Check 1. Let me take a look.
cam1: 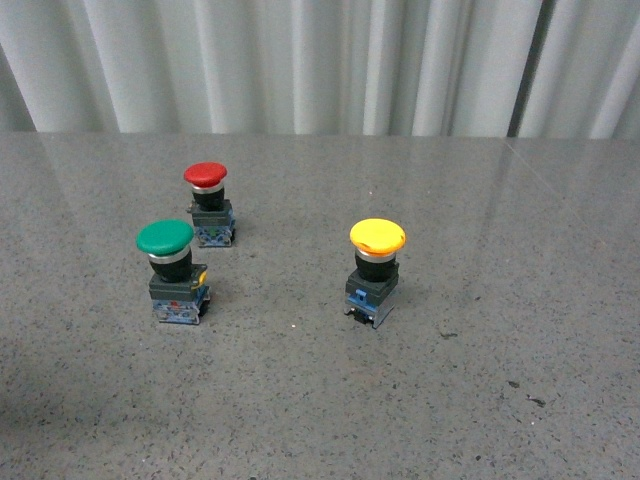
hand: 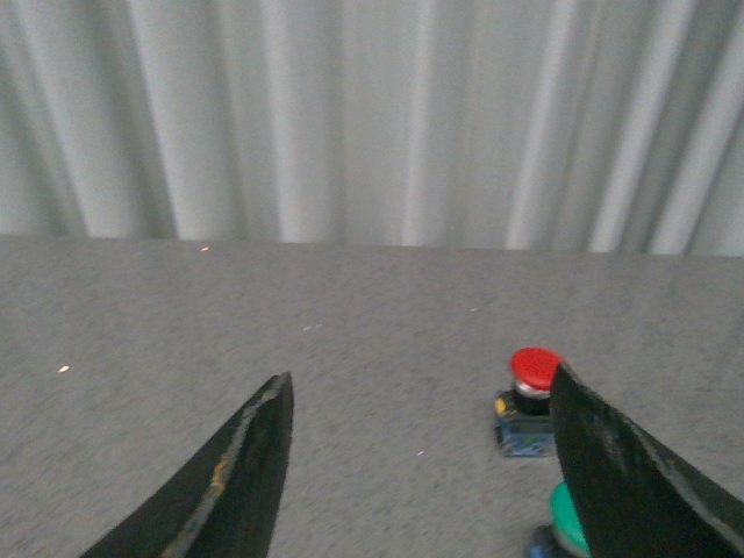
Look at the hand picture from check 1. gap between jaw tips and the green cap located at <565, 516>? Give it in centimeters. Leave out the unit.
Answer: 15.3
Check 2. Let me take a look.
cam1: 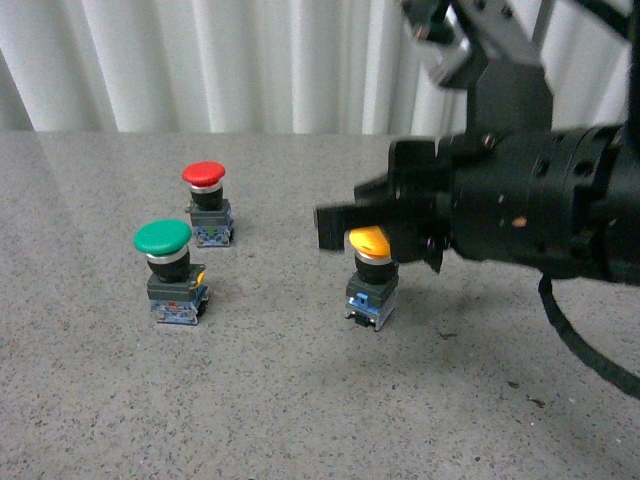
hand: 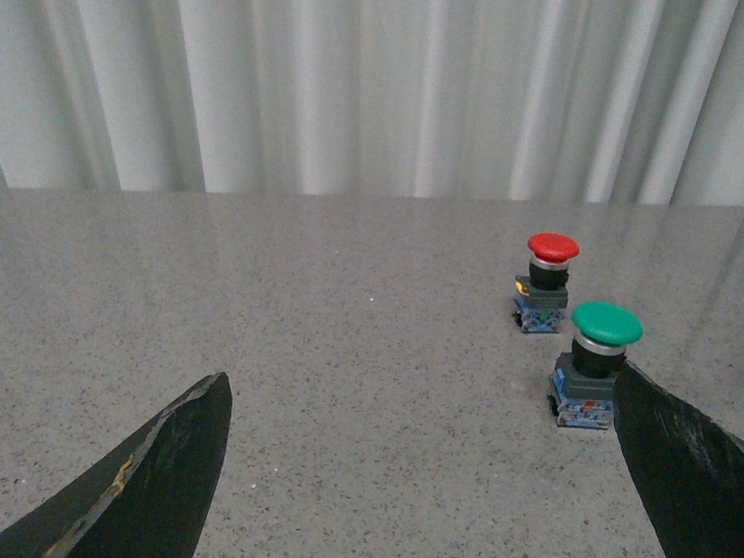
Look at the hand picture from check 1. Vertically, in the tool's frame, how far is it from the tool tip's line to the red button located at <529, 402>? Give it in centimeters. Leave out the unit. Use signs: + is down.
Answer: 14.2
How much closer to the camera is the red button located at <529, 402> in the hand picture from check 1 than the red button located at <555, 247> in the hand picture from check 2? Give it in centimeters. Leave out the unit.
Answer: 4.8
